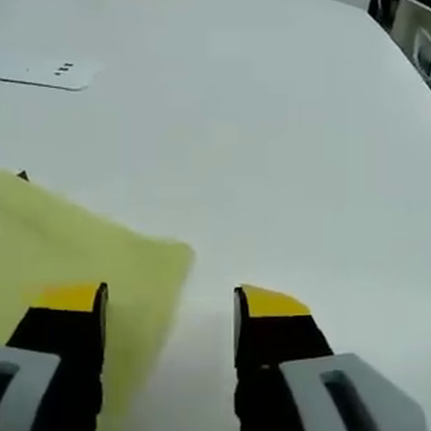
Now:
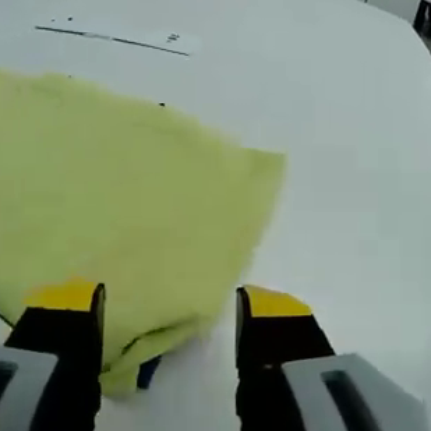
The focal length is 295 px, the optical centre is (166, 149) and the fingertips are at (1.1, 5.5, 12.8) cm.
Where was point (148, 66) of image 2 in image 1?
[33, 108]
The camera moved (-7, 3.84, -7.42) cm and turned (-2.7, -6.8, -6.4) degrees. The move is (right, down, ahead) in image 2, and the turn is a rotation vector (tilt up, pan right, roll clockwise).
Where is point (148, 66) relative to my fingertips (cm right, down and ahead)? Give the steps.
Same point in image 1: (33, 108)
Lens distortion: too large to triangulate
Depth ≈ 34.2 cm
Right of the camera ≈ -2.1 cm
Down from the camera ≈ -9.9 cm
Offset = (right, down, depth) - fingertips = (-2.1, -9.9, 34.2) - (1.1, 5.5, 12.8) = (-3.2, -15.4, 21.4) cm
Between the fingers? no
